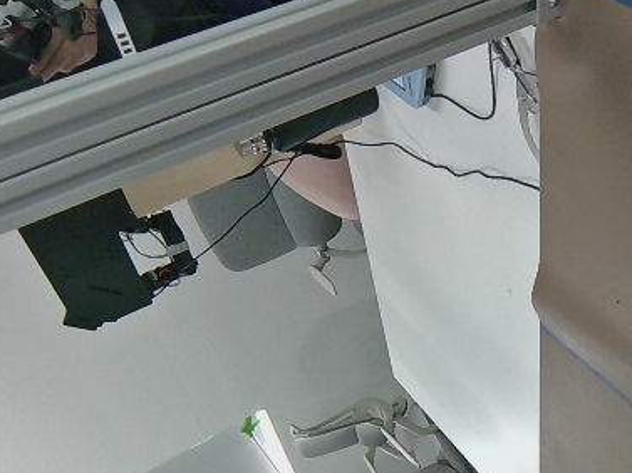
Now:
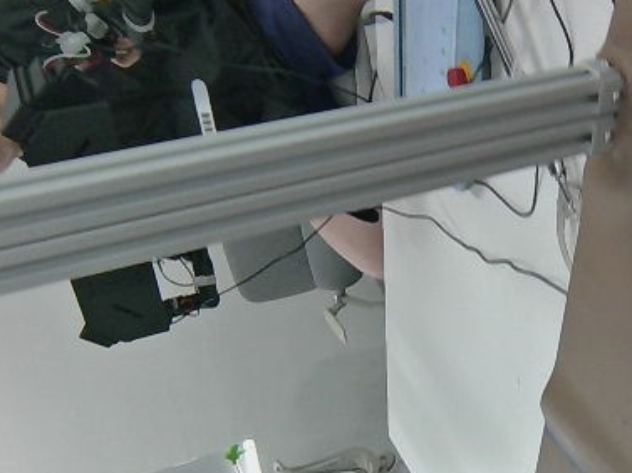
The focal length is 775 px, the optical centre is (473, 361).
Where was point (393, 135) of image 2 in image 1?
[324, 26]
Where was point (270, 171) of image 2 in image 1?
[203, 85]
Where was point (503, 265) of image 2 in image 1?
[474, 176]
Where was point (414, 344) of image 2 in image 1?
[402, 277]
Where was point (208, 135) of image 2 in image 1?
[128, 56]
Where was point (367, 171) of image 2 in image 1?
[305, 71]
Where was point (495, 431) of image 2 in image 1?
[496, 347]
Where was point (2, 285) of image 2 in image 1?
out of view
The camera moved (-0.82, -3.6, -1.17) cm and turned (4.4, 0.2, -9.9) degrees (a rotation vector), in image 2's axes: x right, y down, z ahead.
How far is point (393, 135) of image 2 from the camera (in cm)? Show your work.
Same point in image 1: (324, 26)
Lens distortion: small
Without the rotation = (324, 26) rotated by (-4.4, -0.2, 9.9) degrees = (379, 74)
Parallax in y = 74 − 135 = -61 px
Pixels from centre = 74 − 361 = -287 px
Depth = (focal length × move down − pixels from centre × move ahead) ÷ parallax = (775 × (-3.6) − (-287) × (-1.17)) ÷ (-61) = (-2790 − 335.79) ÷ (-61) = -3125.79 ÷ (-61) = 51.2 cm
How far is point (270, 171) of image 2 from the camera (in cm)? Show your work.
Same point in image 1: (203, 85)
Lens distortion: small
Without the rotation = (203, 85) rotated by (-4.4, -0.2, 9.9) degrees = (252, 109)
Parallax in y = 109 − 171 = -62 px
Pixels from centre = 109 − 361 = -252 px
Depth = (focal length × move down − pixels from centre × move ahead) ÷ parallax = (775 × (-3.6) − (-252) × (-1.17)) ÷ (-62) = (-2790 − 294.84) ÷ (-62) = -3084.84 ÷ (-62) = 49.8 cm
